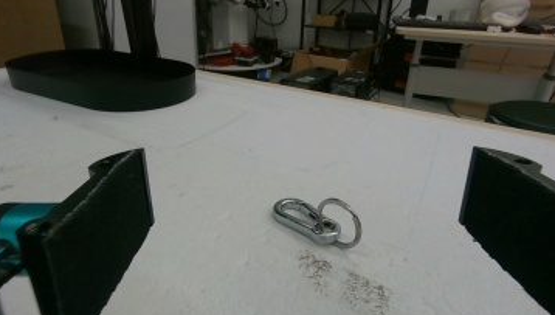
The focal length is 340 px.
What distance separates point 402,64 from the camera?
263.5 centimetres

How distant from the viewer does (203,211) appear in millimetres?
221

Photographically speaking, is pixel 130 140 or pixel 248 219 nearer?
pixel 248 219

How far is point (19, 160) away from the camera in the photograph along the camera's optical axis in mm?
272

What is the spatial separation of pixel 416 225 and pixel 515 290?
0.192 feet

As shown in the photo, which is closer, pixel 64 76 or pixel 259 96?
pixel 259 96

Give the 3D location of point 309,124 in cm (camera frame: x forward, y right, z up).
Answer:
(36.1, 3.4, 3.5)

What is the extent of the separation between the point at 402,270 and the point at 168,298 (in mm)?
120

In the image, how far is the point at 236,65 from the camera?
2968mm

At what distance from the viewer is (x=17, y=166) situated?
26.4 centimetres

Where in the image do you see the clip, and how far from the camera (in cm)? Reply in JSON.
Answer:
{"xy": [317, 221], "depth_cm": 20.8}

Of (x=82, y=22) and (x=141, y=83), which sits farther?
(x=82, y=22)

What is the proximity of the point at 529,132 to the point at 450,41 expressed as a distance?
3.410ft

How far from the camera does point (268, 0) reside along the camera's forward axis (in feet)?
9.438

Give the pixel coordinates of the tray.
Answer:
(99, 79)

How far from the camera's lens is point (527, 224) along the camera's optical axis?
74 millimetres

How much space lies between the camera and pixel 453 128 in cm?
36.6

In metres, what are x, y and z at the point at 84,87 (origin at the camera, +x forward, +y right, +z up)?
(0.372, -0.218, 0.079)

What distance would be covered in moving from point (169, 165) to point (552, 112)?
118.5 centimetres
